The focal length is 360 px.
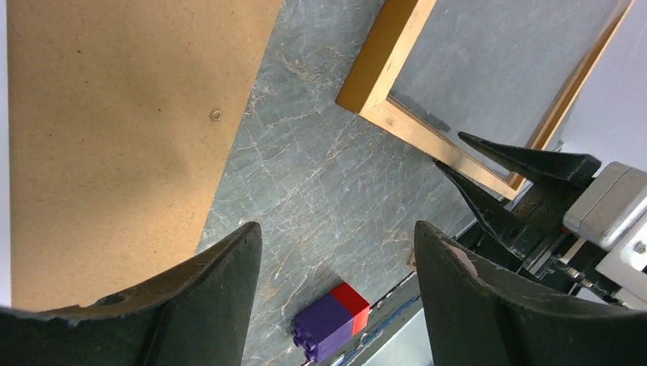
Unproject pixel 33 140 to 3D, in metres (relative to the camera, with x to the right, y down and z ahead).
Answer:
(-0.093, -0.013, 0.119)

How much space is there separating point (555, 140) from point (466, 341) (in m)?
0.698

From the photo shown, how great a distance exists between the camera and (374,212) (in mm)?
301

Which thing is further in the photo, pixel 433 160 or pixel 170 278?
pixel 433 160

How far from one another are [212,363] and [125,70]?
3.92 inches

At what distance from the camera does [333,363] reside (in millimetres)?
400

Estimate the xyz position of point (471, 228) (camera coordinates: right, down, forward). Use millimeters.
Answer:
(215, 66, 512)

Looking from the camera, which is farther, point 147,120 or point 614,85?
point 614,85

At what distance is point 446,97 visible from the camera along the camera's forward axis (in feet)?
0.950

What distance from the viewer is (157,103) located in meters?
0.138

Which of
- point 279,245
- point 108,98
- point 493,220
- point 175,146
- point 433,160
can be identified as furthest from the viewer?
point 433,160

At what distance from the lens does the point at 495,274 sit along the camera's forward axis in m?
0.087

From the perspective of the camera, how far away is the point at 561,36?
1.307 feet

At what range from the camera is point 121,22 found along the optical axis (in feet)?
0.390

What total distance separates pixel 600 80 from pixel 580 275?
53.4 cm

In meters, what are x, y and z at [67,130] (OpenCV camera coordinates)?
(-0.085, -0.018, 0.123)

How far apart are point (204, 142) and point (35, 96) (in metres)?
0.059

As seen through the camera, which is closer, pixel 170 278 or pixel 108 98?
pixel 170 278

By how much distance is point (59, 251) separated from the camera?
0.464ft

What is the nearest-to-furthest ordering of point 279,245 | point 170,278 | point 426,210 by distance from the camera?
1. point 170,278
2. point 279,245
3. point 426,210

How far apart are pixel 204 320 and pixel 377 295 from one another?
33.5 cm

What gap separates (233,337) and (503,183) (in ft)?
1.339

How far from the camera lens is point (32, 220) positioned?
0.426ft
